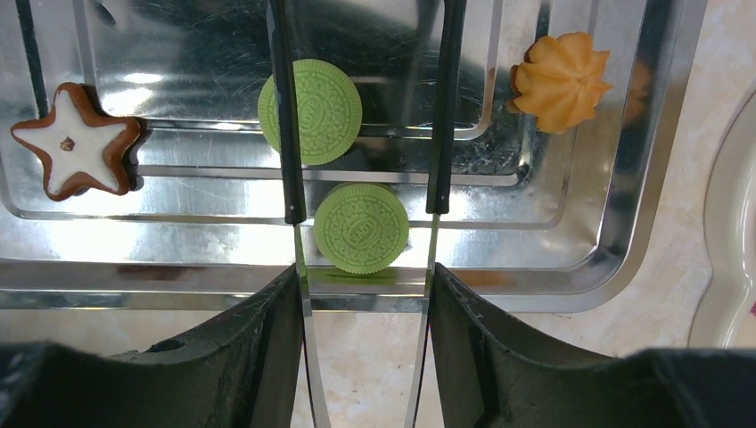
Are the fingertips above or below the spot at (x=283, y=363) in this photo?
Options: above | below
above
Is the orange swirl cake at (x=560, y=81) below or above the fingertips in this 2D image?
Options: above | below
above
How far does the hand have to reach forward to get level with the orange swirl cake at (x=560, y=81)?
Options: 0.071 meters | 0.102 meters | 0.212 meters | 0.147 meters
0.071 meters
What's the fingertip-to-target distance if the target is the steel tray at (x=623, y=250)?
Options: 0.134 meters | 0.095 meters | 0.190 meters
0.134 meters
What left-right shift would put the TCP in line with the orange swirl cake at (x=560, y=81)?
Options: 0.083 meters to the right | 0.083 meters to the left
0.083 meters to the right
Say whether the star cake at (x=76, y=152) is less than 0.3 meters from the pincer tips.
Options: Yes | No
Yes
